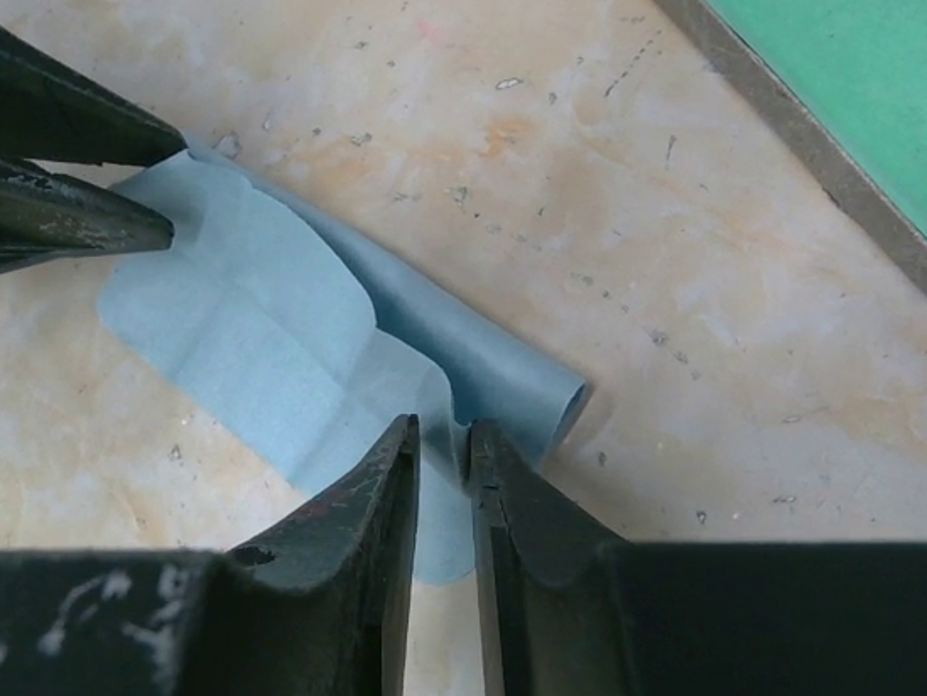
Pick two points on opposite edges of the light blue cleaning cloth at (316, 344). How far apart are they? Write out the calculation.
Physical span ≈ 6.4 cm
Opposite edges: (249, 444), (382, 248)
Span in pixels = √((382 - 249)² + (444 - 248)²) = 237 px
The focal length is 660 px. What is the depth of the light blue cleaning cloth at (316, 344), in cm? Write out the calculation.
Depth = focal length × physical span / span in pixels = 660 × 6.4 / 237 = 17.8 cm
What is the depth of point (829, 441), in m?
0.141
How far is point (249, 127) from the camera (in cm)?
19.4
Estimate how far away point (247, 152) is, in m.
0.193
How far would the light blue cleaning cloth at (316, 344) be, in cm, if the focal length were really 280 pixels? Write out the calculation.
Depth = focal length × physical span / span in pixels = 280 × 6.4 / 237 = 7.6 cm
